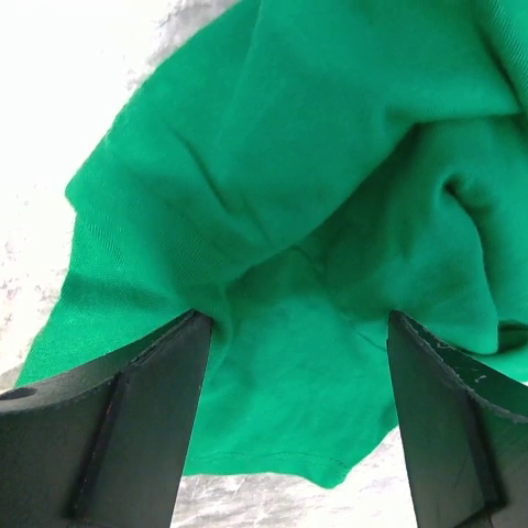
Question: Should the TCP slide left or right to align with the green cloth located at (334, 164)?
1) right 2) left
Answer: 1) right

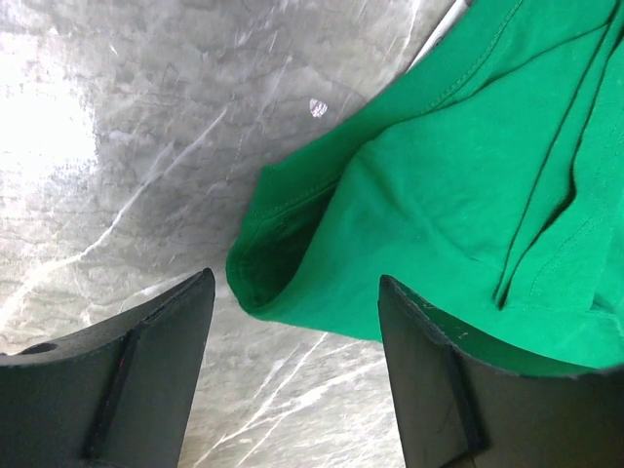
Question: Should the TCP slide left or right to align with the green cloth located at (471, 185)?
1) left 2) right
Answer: 2) right

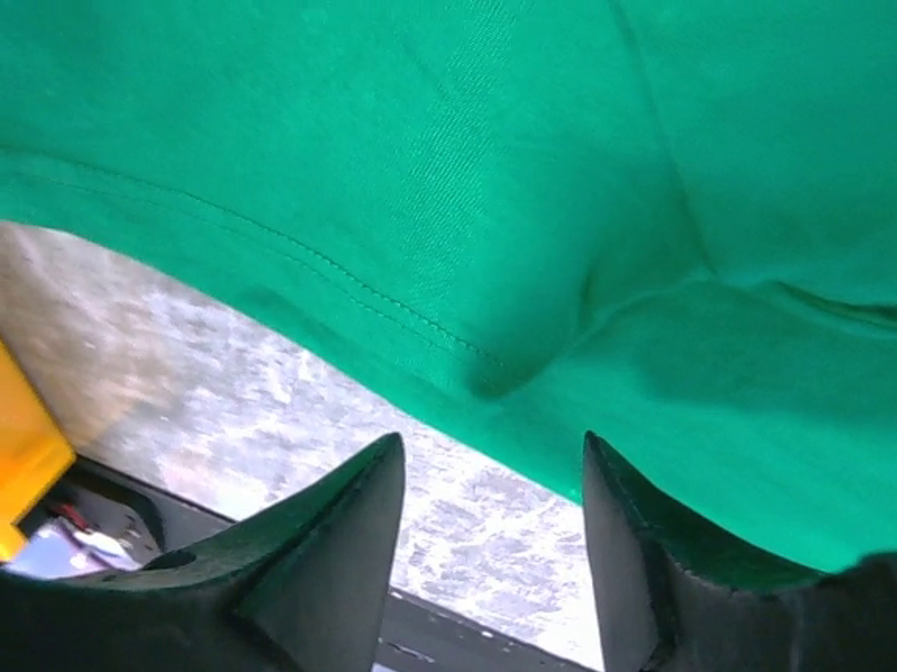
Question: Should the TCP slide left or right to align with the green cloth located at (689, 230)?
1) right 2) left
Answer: 1) right

